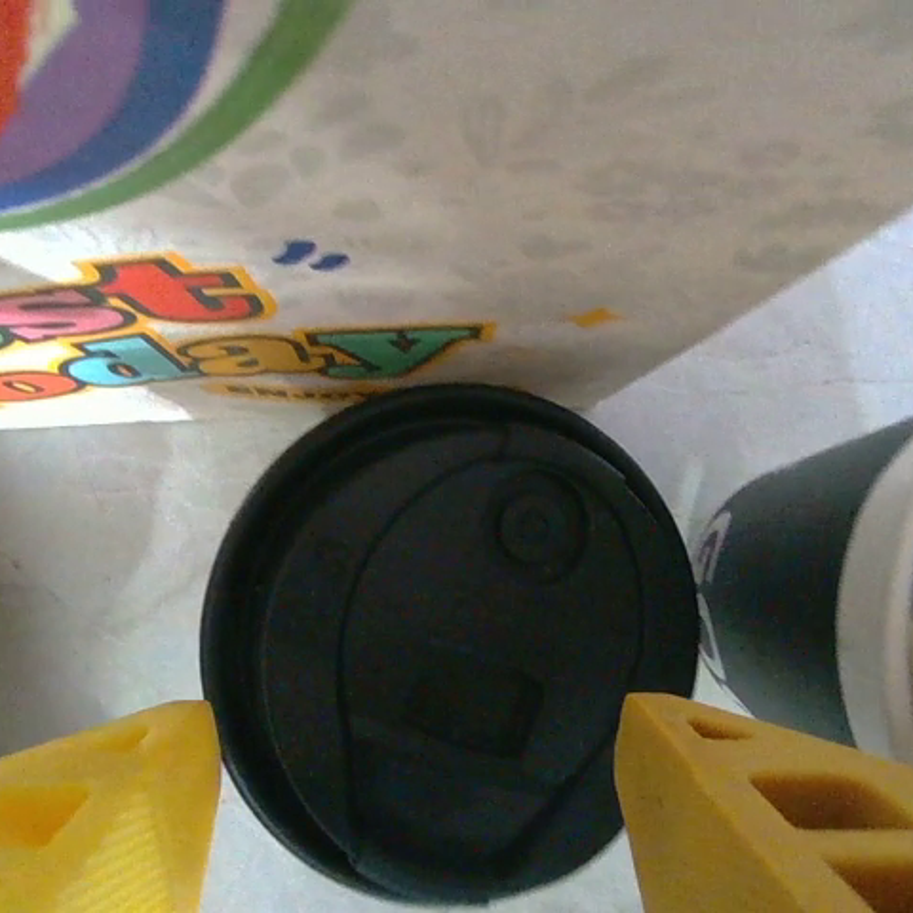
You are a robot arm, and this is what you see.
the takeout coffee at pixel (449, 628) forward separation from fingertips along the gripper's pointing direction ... 2.3 cm
